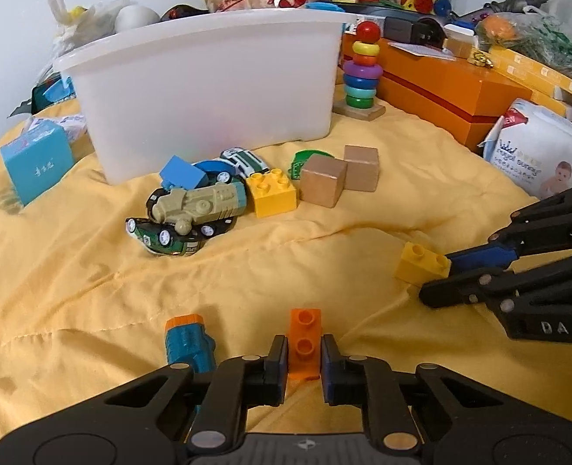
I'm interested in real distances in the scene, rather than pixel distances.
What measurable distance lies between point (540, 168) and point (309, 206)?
9.51 inches

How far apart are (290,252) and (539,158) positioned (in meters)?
0.268

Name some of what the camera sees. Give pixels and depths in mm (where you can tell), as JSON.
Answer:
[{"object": "orange two-stud brick", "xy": [304, 344], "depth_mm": 140}, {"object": "yellow cloth", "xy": [64, 274], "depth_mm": 193}, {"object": "white bin", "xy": [208, 87], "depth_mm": 259}, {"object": "larger yellow brick", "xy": [271, 194], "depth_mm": 237}, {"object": "ring stacker", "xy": [363, 78]}]

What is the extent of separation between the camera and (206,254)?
213 millimetres

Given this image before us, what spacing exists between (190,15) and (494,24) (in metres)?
0.570

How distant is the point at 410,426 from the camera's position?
5.8 centimetres

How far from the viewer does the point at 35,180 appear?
27.9cm

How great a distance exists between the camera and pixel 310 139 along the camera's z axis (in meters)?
0.344

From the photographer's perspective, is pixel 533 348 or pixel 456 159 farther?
pixel 456 159

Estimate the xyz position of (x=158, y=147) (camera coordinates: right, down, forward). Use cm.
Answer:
(-11.7, -8.1, 27.7)

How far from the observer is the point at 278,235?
0.227 metres

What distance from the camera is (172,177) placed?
226 millimetres

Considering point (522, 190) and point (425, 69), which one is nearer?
point (522, 190)

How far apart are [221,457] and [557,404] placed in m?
0.187

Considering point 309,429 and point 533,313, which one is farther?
point 309,429

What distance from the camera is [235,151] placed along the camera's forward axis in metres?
0.295

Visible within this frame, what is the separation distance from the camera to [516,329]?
116 millimetres

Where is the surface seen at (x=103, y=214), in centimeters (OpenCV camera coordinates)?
(-15.6, -1.9, 24.6)
